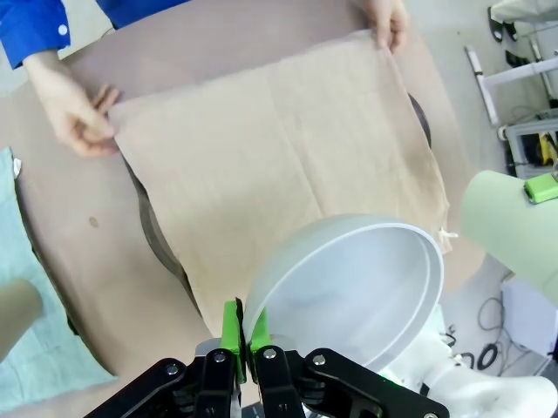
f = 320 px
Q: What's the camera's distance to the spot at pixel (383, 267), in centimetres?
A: 16.3 cm
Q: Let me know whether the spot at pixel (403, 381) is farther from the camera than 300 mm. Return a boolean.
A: true
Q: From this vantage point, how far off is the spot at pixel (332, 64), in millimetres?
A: 413 mm
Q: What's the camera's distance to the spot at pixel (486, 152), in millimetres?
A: 1581 mm
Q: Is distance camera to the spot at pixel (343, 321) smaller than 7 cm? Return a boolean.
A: false
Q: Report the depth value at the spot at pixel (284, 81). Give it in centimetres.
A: 40.3 cm
